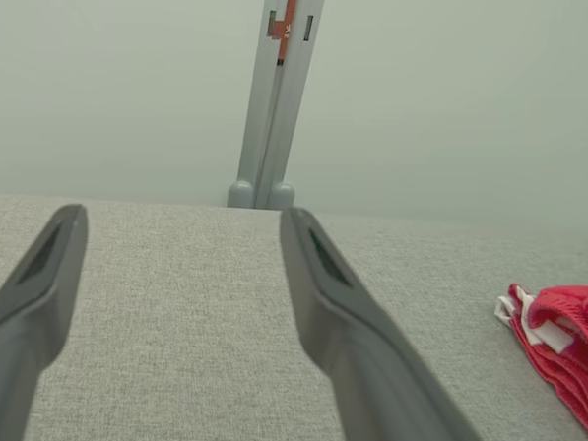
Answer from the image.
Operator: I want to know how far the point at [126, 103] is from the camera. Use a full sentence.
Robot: Seen from the camera, the point at [126, 103] lies at a depth of 25.9 in.
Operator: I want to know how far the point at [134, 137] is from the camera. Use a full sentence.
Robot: Seen from the camera, the point at [134, 137] lies at a depth of 27.0 in.
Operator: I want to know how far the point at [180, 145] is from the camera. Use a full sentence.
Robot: Seen from the camera, the point at [180, 145] lies at a depth of 28.1 in.
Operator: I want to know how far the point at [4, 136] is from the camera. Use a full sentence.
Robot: Seen from the camera, the point at [4, 136] lies at a depth of 24.8 in.
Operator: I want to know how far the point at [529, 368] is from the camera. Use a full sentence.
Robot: Seen from the camera, the point at [529, 368] lies at a depth of 12.7 in.
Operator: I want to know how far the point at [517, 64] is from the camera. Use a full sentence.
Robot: Seen from the camera, the point at [517, 64] lies at a depth of 31.0 in.
